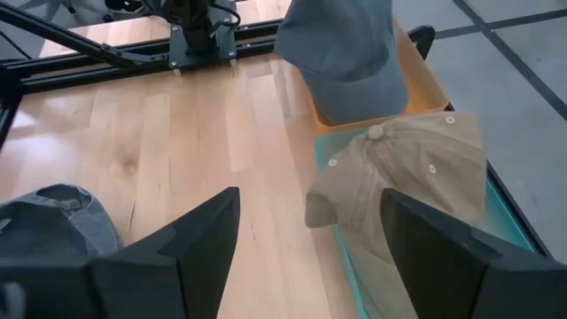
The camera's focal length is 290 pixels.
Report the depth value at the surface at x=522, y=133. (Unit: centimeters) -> 142.0 centimeters.
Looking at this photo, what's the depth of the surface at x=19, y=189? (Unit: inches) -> 17.0 inches.
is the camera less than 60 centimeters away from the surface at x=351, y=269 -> Yes.
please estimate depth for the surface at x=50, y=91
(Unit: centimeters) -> 54.1 centimeters.
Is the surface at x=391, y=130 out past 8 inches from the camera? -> Yes.
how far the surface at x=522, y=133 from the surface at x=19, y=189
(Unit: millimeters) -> 1881 millimeters.
